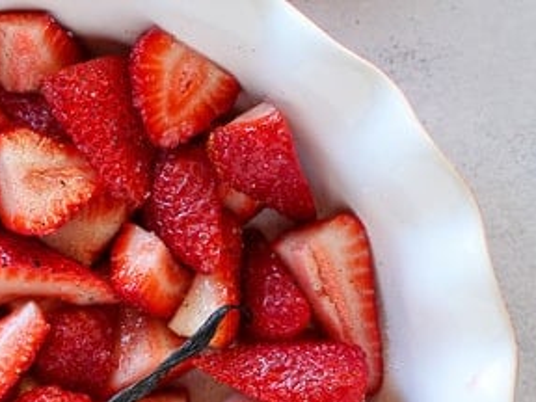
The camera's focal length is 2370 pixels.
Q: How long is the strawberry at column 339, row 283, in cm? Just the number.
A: 4.7
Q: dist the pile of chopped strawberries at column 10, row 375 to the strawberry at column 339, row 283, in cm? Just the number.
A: 9.1
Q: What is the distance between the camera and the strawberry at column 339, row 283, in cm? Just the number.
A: 62.9
